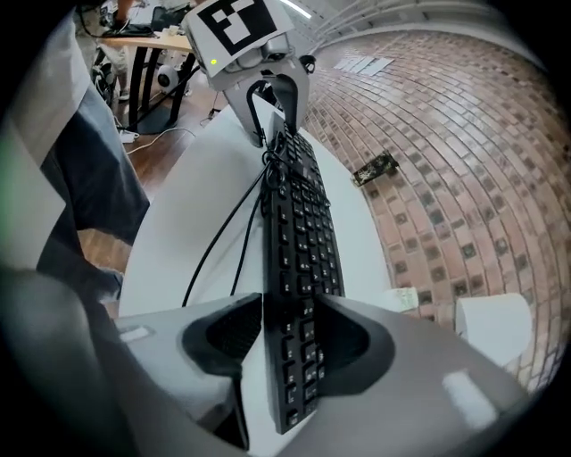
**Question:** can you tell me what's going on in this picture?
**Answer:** a gripper is reaching over a black keyboard on a white table, with another gripper at the far end, a person standing to the left and a brick wall to the right.

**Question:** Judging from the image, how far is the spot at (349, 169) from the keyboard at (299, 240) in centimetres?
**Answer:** 72.7cm

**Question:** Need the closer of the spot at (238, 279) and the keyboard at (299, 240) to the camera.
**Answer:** the spot at (238, 279)

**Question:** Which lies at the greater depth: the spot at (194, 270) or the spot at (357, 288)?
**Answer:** the spot at (357, 288)

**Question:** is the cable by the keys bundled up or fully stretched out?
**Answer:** it's partly bundled up, with loose strands trailing off.

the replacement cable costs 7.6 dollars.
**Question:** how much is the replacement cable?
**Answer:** the replacement cable is 7.6 dollars.

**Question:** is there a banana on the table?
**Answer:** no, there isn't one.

